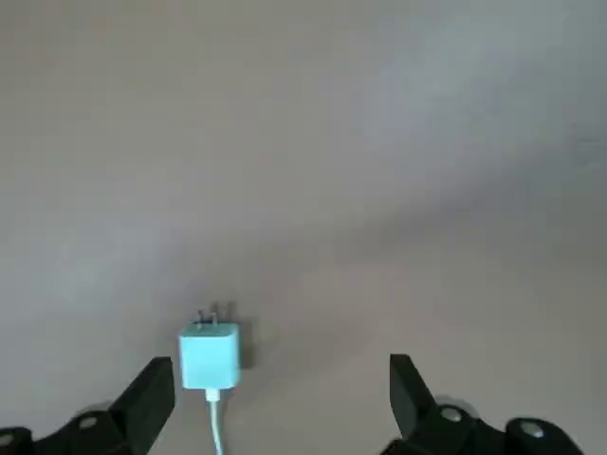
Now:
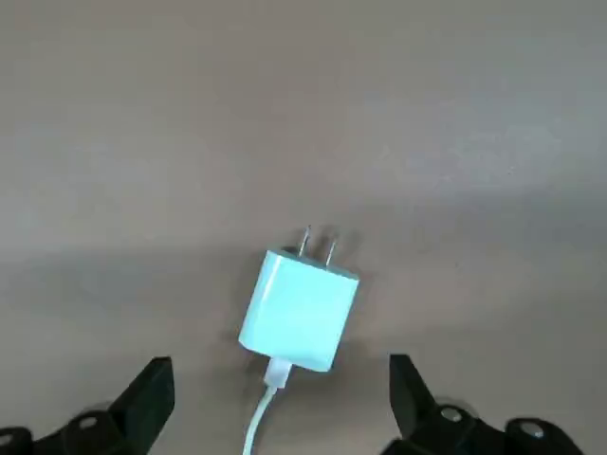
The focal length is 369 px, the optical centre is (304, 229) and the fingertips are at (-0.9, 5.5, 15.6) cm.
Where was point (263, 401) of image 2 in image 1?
[212, 416]
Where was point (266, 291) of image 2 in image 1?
[185, 357]
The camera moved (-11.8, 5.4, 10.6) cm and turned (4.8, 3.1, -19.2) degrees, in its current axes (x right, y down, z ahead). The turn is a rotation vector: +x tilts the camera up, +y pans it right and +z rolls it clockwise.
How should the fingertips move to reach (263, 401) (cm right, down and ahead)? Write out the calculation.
Match in image 1: (212, 416)
Lens distortion: small
Without the rotation = (212, 416) rotated by (-4.8, -3.1, 19.2) degrees = (120, 413)
Shift in x = 120 - 263 = -143 px
Pixels from centre = 120 - 304 = -184 px
Depth = (focal length × move right - pixels from centre × move ahead) / shift = (369 × (-11.8) - (-184) × 10.6) / (-143) = (-4354.2 - (-1950.4)) / (-143) = -2403.8 / (-143) = 16.8 cm
Right of the camera = (x - centre x) × depth / focal length = (263 - 304) × 16.8 / 369 = -1.9 cm
Down from the camera = (y - centre y) × depth / focal length = (401 - 229) × 16.8 / 369 = 7.8 cm
From the fingertips = (right, down, depth) - fingertips = (-1.9, 7.8, 16.8) - (-0.9, 5.5, 15.6) = (-1.0, 2.3, 1.2) cm
Is that point where the fingertips would close? no
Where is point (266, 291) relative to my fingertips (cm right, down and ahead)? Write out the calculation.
Match in image 1: (185, 357)
Lens distortion: small
Without the rotation = (185, 357) rotated by (-4.8, -3.1, 19.2) degrees = (116, 343)
Shift in x = 116 - 266 = -150 px
Pixels from centre = 116 - 304 = -188 px
Depth = (focal length × move right - pixels from centre × move ahead) / shift = (369 × (-11.8) - (-188) × 10.6) / (-150) = (-4354.2 - (-1992.8)) / (-150) = -2361.4 / (-150) = 15.7 cm
Right of the camera = (x - centre x) × depth / focal length = (266 - 304) × 15.7 / 369 = -1.6 cm
Down from the camera = (y - centre y) × depth / focal length = (291 - 229) × 15.7 / 369 = 2.6 cm
From the fingertips = (right, down, depth) - fingertips = (-1.6, 2.6, 15.7) - (-0.9, 5.5, 15.6) = (-0.7, -2.9, 0.1) cm
Is that point where the fingertips would close? no
